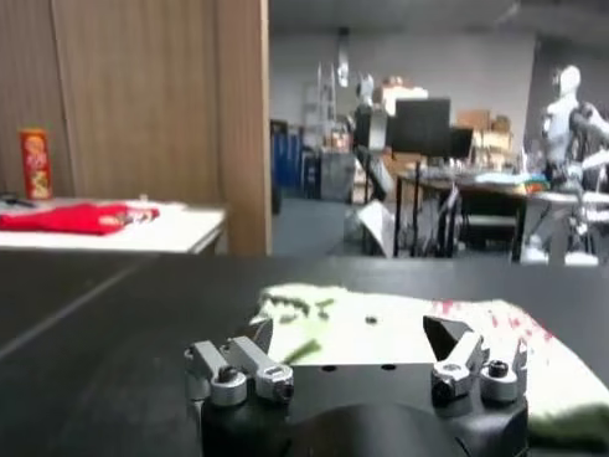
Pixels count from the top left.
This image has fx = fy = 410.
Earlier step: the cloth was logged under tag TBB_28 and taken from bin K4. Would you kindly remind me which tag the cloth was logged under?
The cloth was logged under tag TBB_28.
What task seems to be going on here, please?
The robot seems to be handling a piece of cloth on a dark table, perhaps to fold or move it.
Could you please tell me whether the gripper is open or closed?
The gripper is open, with a wide gap between its two fingers.
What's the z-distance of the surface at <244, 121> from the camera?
1.24 m
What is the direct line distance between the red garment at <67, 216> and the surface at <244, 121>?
0.55 m
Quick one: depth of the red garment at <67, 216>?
0.95 m
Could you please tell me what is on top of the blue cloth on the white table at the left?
The cloth there is red, not blue.
